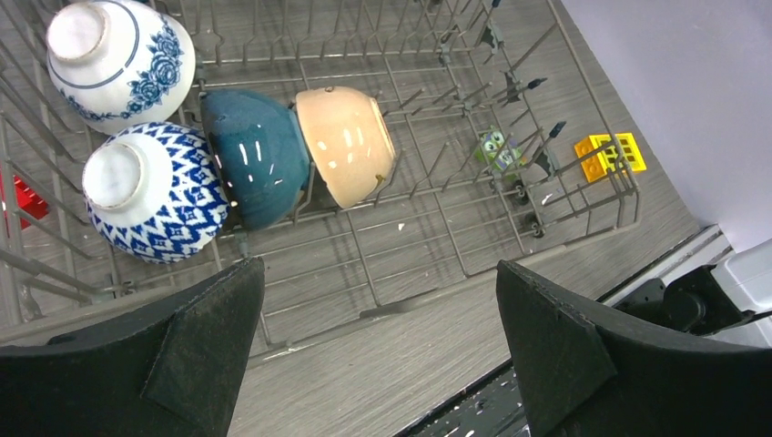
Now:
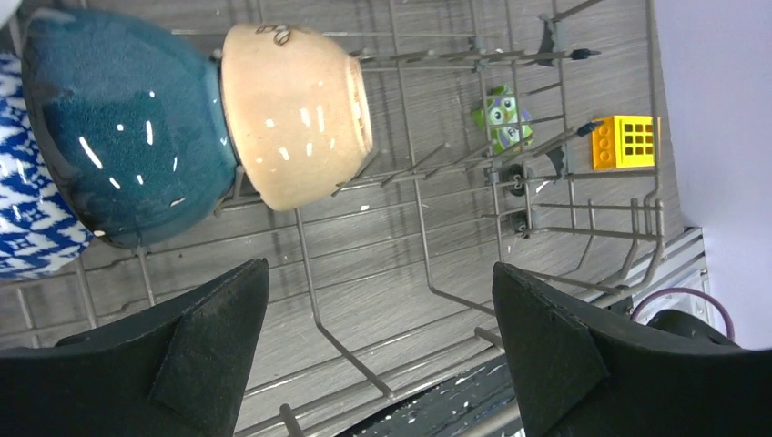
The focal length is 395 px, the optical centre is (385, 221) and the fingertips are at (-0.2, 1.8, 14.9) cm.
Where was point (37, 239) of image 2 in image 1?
[198, 213]
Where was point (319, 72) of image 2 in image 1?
[354, 106]
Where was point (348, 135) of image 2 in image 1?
[379, 145]
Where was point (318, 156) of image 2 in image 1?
[360, 157]
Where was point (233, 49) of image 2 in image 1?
[301, 96]
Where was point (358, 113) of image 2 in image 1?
[384, 132]
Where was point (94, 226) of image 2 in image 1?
[232, 196]
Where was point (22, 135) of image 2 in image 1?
[194, 150]
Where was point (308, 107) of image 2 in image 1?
[350, 129]
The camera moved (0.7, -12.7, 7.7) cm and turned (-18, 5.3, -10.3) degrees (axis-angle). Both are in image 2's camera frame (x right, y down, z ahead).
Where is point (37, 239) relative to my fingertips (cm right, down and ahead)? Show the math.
Same point in image 1: (198, 213)
Lens distortion: small
Corrected for the turn = (198, 213) rotated by (18, -5.3, 10.3) degrees = (152, 38)
Parallax in y = 38 - 239 = -201 px
Pixels from centre = 38 - 221 = -183 px
Depth = (focal length * move down - pixels from centre * move ahead) / parallax = (395 * (-12.7) - (-183) * 7.7) / (-201) = (-5016.5 - (-1409.1)) / (-201) = -3607.4 / (-201) = 17.9 cm
Right of the camera ≈ -16.0 cm
Down from the camera ≈ 0.9 cm
Offset = (right, down, depth) - fingertips = (-16.0, 0.9, 17.9) - (-0.2, 1.8, 14.9) = (-15.8, -0.9, 3.0) cm
Would the fingertips close on that exact spot? no
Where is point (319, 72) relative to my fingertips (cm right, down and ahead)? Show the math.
Same point in image 1: (354, 106)
Lens distortion: small
Corrected for the turn = (354, 106) rotated by (18, -5.3, 10.3) degrees = (346, -58)
Parallax in y = -58 - 72 = -130 px
Pixels from centre = -58 - 221 = -279 px
Depth = (focal length * move down - pixels from centre * move ahead) / parallax = (395 * (-12.7) - (-279) * 7.7) / (-130) = (-5016.5 - (-2148.3)) / (-130) = -2868.2 / (-130) = 22.1 cm
Right of the camera = (x - centre x) * depth / focal length = (319 - 385) * 22.1 / 395 = -3.7 cm
Down from the camera = (y - centre y) * depth / focal length = (72 - 221) * 22.1 / 395 = -8.3 cm
Offset = (right, down, depth) - fingertips = (-3.7, -8.3, 22.1) - (-0.2, 1.8, 14.9) = (-3.5, -10.1, 7.2) cm
Would the fingertips close on that exact spot? no
